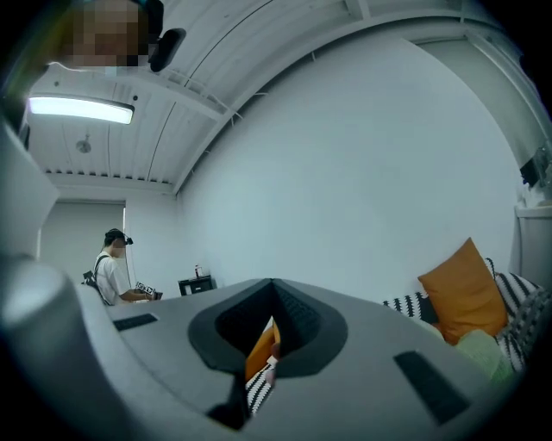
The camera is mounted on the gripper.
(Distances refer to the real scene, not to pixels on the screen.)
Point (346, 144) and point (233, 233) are 124.4 cm apart.
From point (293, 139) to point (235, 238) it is 104.4 cm.
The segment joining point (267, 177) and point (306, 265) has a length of 75.8 cm.
